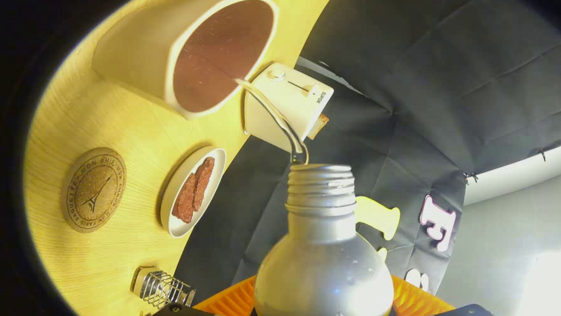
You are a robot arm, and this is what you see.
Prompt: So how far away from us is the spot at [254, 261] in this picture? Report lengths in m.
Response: Depth: 0.600 m.

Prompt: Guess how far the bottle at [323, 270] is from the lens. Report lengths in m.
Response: The bottle at [323, 270] sits about 0.064 m away.

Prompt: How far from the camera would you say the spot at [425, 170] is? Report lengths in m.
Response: Close to 0.943 m.

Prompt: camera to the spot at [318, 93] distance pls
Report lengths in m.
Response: The camera is 0.395 m from the spot at [318, 93].

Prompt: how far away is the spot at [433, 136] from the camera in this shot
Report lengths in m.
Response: Looks like 0.991 m.

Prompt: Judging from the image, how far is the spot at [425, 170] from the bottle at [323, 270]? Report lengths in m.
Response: Straight line: 1.171 m.

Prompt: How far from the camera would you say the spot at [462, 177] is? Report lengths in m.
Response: Its depth is about 1.066 m.

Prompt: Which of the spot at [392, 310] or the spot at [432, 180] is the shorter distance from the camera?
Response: It looks like the spot at [392, 310] is nearer.

